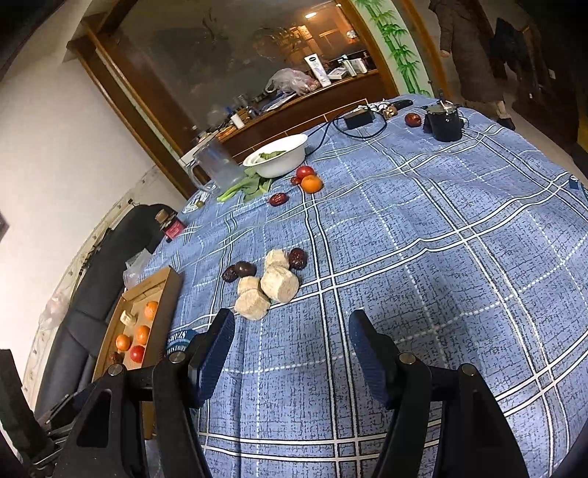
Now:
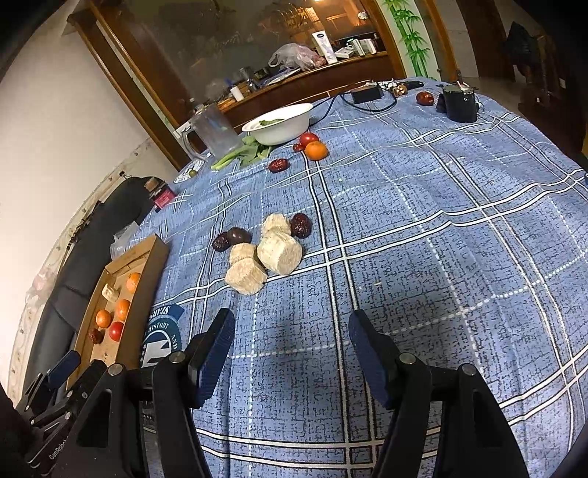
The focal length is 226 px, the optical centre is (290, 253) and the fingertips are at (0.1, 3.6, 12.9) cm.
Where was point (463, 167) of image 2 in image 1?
[443, 192]
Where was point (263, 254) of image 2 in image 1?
[265, 287]
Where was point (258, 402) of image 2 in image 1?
[264, 408]
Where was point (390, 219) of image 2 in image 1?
[374, 249]
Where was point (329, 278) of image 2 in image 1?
[321, 305]
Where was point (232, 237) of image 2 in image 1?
[239, 270]
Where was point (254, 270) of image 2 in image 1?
[259, 300]
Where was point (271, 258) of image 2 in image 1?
[272, 290]
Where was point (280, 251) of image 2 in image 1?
[279, 283]
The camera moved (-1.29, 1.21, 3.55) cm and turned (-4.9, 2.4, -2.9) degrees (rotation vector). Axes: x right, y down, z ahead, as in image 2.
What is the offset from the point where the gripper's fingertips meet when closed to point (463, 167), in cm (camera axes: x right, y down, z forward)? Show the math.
In image 1: (443, 192)
Lens distortion: too large to triangulate
Estimated depth ≈ 17.8 cm
Right of the camera ≈ 18.8 cm
Down from the camera ≈ -9.3 cm
From the fingertips = (right, down, depth) - fingertips = (18.8, -9.3, 17.8) - (0.1, 3.6, 12.9) = (18.7, -12.9, 4.9) cm
If I closed now, would that point be between the fingertips? no
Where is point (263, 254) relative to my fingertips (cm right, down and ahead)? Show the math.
In image 1: (265, 287)
Lens distortion: small
Without the rotation = (265, 287) rotated by (4.9, -2.4, 2.9) degrees = (254, 266)
Disparity in y = 266 - 254 = 12 px
Pixels from centre = 266 - 253 = 13 px
Depth = (focal length × move down - pixels from centre × move ahead) / disparity = (226 × 1.21 - 13 × 3.55) / 12 = (273.46 - 46.15) / 12 = 227.31 / 12 = 18.9 cm
Right of the camera = (x - centre x) × depth / focal length = (263 - 290) × 18.9 / 226 = -2.3 cm
Down from the camera = (y - centre y) × depth / focal length = (254 - 253) × 18.9 / 226 = 0.1 cm
From the fingertips = (right, down, depth) - fingertips = (-2.3, 0.1, 18.9) - (0.1, 3.6, 12.9) = (-2.4, -3.5, 6.0) cm
If I closed now, would that point be between the fingertips? no
